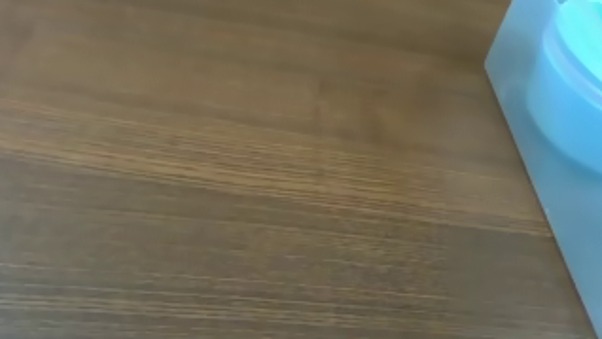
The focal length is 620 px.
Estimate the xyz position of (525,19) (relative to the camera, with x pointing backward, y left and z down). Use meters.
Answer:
(-0.372, -0.138, -0.092)

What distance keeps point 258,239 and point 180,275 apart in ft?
0.130

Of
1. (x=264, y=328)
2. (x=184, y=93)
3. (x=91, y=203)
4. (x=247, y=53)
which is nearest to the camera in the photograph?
(x=264, y=328)

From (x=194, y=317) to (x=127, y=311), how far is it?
25 millimetres

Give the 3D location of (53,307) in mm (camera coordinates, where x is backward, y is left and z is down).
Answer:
(-234, 93, 52)

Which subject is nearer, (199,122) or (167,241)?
(167,241)

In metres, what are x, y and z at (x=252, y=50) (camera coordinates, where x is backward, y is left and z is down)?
(-0.376, 0.029, -0.072)

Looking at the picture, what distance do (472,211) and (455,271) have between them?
1.80 inches

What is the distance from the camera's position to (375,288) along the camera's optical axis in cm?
27.6

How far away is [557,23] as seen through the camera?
328mm

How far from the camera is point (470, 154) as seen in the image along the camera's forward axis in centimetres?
35.9

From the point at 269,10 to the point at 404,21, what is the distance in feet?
0.332

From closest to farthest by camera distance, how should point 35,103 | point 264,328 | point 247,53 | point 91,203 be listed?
point 264,328, point 91,203, point 35,103, point 247,53

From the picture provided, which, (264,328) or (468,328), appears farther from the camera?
(468,328)

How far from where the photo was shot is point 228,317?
249 millimetres

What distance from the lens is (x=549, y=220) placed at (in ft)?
1.094

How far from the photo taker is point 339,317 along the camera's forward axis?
0.261 metres

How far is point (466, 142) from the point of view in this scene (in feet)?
1.199

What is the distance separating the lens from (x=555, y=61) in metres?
0.331

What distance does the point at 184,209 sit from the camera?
11.07 inches

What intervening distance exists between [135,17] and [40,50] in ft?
0.201

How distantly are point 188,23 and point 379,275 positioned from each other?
0.198 m
